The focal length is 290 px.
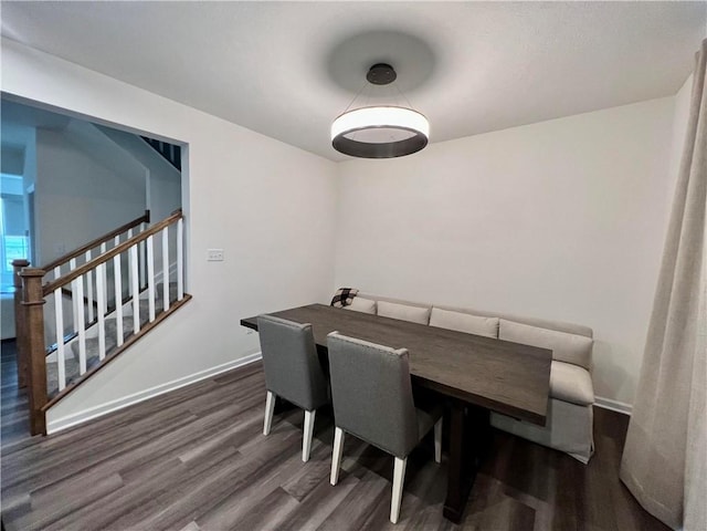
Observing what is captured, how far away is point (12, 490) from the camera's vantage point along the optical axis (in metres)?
1.57

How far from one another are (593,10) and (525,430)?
8.31ft

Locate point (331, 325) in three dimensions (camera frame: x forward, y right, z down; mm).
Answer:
(2375, -174, 486)

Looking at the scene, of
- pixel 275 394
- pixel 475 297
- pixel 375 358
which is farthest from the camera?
pixel 475 297

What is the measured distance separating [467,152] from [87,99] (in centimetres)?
331

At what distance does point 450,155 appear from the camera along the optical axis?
128 inches

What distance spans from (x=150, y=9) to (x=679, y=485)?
3.59 metres

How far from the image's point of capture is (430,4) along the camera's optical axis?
145cm

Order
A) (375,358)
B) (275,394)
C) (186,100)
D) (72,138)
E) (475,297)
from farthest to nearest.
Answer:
(72,138) → (475,297) → (186,100) → (275,394) → (375,358)

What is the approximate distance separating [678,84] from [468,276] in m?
2.06

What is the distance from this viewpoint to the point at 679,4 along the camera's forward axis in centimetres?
141

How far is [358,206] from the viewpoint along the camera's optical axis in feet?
13.4

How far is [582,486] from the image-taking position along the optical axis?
1723 mm

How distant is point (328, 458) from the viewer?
75.1 inches

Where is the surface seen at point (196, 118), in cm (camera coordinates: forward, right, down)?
(271, -145, -135)

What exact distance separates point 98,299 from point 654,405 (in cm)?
370

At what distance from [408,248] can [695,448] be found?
2670 mm

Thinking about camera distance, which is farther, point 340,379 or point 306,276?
point 306,276

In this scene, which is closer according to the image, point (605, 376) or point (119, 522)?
point (119, 522)

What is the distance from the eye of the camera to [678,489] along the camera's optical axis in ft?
4.74

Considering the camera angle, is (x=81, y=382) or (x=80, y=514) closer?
(x=80, y=514)

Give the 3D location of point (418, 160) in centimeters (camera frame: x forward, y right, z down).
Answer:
(349, 77, -124)

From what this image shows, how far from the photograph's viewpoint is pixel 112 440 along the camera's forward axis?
2.00 meters
